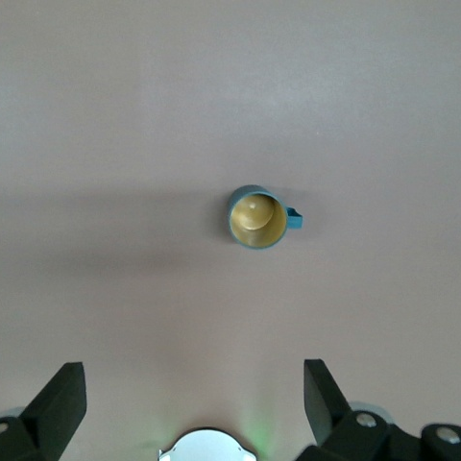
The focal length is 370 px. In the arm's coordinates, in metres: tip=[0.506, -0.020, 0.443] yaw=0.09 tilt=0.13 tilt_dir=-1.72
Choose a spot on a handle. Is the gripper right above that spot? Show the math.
Handle: at (295, 220)
Going straight down, the gripper lands at: (218, 202)
Offset right in the picture ≈ 0.111 m
Offset up in the picture ≈ -0.014 m
Picture right, in the arm's axes = (cos(yaw), sin(yaw)) = (cos(0.09), sin(0.09)) = (0.996, 0.090)
Picture up, in the arm's axes = (-sin(yaw), cos(yaw)) = (-0.090, 0.996)
Move = offset right · picture right + offset up · picture up = 0.111 · (0.996, 0.090) + (-0.014) · (-0.090, 0.996) = (0.112, -0.004) m
New position = tip + move = (0.506, -0.020) + (0.112, -0.004) = (0.618, -0.024) m
Length of the move = √(0.112² + (-0.004)²) = 0.112 m
Lined up (within 0.02 m)? 0.112 ≥ 0.02, so no
